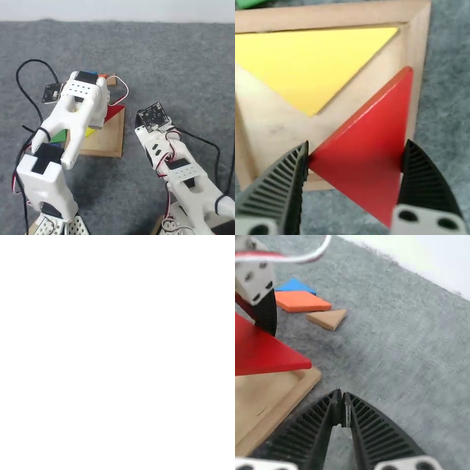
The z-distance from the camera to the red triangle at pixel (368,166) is 4.8 inches.
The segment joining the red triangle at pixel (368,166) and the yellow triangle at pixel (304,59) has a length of 2.7 inches.
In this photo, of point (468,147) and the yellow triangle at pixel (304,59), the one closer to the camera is the yellow triangle at pixel (304,59).
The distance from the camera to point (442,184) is 3.6 inches.
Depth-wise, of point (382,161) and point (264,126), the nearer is point (382,161).
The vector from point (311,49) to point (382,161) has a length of 2.8 inches.
